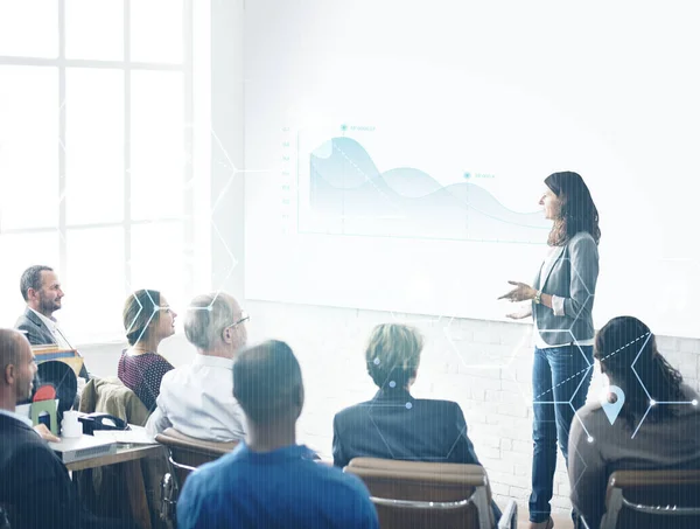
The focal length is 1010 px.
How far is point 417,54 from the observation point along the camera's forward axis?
4.85m

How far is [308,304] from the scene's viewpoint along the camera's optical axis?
210 inches

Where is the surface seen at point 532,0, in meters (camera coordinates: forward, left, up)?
(4.47, -0.81, 1.17)

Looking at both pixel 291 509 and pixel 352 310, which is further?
pixel 352 310

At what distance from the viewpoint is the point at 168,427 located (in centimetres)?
314

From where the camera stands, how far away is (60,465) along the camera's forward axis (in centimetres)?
255

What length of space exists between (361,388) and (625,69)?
207 cm

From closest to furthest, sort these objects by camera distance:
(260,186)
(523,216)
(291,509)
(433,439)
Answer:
(291,509) → (433,439) → (523,216) → (260,186)

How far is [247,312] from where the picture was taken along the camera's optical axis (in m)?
5.55

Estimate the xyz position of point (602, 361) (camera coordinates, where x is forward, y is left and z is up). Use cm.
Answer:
(291, -73, -28)

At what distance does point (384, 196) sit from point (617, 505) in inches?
108

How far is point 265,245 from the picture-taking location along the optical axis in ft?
17.9

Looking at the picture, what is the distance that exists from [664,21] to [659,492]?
7.70 ft

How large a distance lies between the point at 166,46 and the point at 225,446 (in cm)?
315

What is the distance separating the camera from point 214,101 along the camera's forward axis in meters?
5.38

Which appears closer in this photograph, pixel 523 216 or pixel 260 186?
pixel 523 216

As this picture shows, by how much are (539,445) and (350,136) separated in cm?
185

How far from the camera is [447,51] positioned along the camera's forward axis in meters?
4.73

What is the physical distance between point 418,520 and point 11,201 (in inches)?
117

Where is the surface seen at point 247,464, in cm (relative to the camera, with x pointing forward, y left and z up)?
(175, 18, -35)

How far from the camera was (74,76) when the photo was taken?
16.2 feet

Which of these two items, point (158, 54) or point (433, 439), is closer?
point (433, 439)

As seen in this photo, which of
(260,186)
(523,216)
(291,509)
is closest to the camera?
(291,509)
